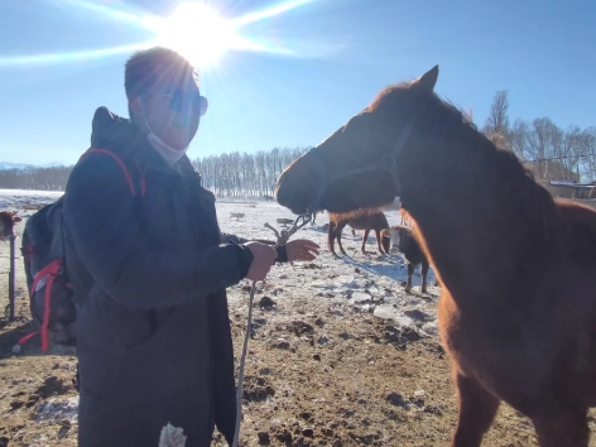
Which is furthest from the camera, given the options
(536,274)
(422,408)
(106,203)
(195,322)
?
(422,408)

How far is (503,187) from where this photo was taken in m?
2.28

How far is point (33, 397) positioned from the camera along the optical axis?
4.13m

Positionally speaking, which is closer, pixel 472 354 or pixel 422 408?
pixel 472 354

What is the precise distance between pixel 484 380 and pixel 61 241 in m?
2.32

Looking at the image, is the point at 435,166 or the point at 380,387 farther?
the point at 380,387

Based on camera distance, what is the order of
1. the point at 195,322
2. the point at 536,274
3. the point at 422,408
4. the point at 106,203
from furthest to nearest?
the point at 422,408, the point at 536,274, the point at 195,322, the point at 106,203

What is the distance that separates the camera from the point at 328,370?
4.85 m

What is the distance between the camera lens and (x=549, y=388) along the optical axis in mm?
2246

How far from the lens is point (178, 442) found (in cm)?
128

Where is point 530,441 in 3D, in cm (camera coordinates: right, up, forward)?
(203, -190, 381)

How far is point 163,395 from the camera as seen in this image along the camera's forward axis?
1749mm

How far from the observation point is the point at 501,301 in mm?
2288

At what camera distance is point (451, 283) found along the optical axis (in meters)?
2.39

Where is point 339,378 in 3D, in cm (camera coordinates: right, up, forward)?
(45, -170, 469)

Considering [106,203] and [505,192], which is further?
[505,192]

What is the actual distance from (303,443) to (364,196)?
2.27 meters

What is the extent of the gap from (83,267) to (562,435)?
2.50 m

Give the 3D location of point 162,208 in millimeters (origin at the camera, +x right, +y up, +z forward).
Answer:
(-557, 61, 1683)

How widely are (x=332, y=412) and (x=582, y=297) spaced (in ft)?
8.24

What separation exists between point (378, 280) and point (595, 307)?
7240 millimetres

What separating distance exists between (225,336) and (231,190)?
74296 mm

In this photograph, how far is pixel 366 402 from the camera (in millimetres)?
4224
